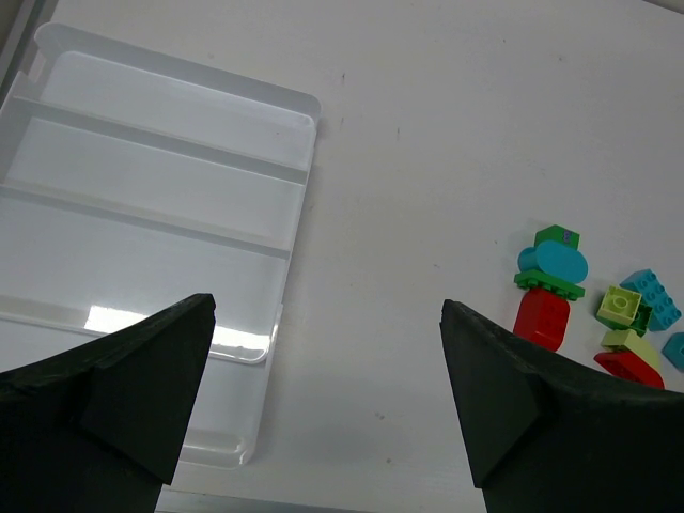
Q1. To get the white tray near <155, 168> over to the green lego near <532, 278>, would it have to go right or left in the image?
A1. right

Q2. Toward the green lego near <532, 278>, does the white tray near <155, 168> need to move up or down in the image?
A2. down

